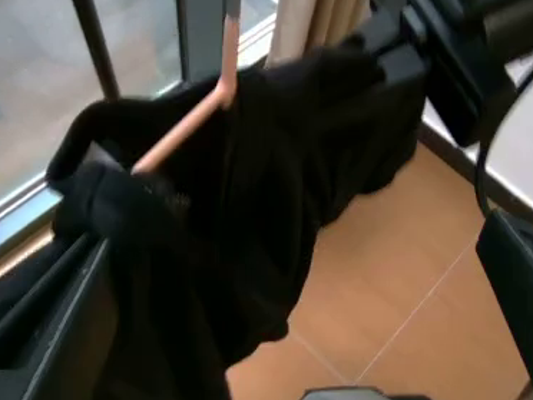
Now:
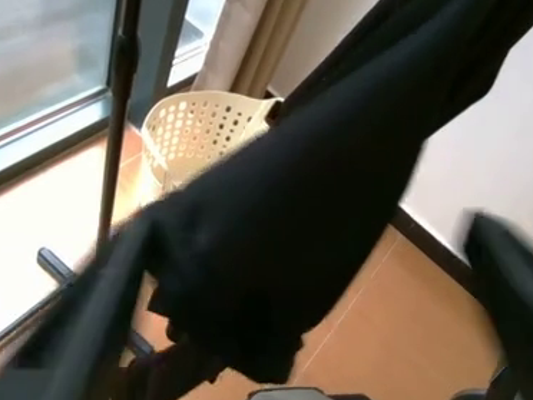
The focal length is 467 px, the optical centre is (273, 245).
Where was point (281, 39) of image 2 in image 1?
[346, 14]
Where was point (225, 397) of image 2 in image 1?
[296, 383]
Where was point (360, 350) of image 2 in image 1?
[440, 339]
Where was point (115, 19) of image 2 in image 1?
[178, 19]
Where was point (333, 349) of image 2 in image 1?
[409, 337]
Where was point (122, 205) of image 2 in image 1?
hidden
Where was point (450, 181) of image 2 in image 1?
out of view
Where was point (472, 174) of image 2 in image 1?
out of view
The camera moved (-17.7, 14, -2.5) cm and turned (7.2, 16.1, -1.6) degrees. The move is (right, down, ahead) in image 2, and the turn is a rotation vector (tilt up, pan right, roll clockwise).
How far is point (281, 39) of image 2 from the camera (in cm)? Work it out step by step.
Same point in image 1: (346, 14)
Lens distortion: small
Without the rotation = (346, 14) rotated by (-7.2, -16.1, 1.6) degrees = (219, 85)
Parallax in x = 219 - 281 = -62 px
Pixels from centre = 219 - 273 = -54 px
Depth = (focal length * move right - pixels from centre * move ahead) / parallax = (467 * (-17.7) - (-54) * (-2.5)) / (-62) = (-8265.9 - 135) / (-62) = -8400.9 / (-62) = 135.5 cm
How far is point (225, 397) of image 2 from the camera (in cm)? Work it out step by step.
Same point in image 1: (296, 383)
Lens distortion: small
Without the rotation = (296, 383) rotated by (-7.2, -16.1, 1.6) degrees = (155, 454)
Parallax in x = 155 - 225 = -70 px
Pixels from centre = 155 - 273 = -118 px
Depth = (focal length * move right - pixels from centre * move ahead) / parallax = (467 * (-17.7) - (-118) * (-2.5)) / (-70) = (-8265.9 - 295) / (-70) = -8560.9 / (-70) = 122.3 cm
